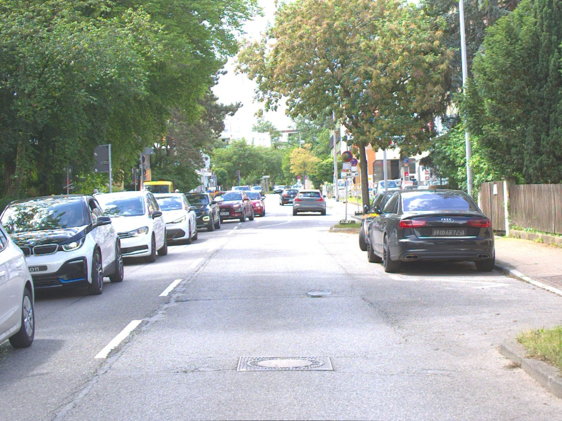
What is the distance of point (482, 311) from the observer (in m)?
14.9

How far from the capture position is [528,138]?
29.2 meters

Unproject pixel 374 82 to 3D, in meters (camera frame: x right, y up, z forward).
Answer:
(2.96, 4.03, 38.21)

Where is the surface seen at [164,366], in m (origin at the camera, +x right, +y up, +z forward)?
(-1.01, -1.34, 10.46)

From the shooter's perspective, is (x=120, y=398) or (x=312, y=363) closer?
(x=120, y=398)

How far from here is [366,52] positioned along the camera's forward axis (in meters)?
38.9

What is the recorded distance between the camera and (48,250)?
17.8 m

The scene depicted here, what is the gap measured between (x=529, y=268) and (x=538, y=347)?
1083 centimetres

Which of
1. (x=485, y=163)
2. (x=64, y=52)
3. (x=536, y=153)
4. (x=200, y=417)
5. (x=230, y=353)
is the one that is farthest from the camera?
(x=64, y=52)

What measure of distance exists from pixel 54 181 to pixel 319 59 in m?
18.3

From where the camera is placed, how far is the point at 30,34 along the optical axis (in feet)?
131

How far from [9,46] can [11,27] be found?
2.88 meters

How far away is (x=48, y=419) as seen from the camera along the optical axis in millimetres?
8228

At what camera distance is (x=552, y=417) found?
785 centimetres

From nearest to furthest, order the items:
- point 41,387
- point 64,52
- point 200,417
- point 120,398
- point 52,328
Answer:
point 200,417 → point 120,398 → point 41,387 → point 52,328 → point 64,52

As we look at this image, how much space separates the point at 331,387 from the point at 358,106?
31.0 meters

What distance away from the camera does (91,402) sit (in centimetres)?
883

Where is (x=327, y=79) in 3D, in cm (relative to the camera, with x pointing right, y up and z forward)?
(152, 428, 3946)

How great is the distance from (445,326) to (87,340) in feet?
12.7

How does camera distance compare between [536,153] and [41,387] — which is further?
[536,153]

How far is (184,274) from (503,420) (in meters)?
14.2

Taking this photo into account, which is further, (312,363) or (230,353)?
(230,353)

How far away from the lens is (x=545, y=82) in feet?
94.8
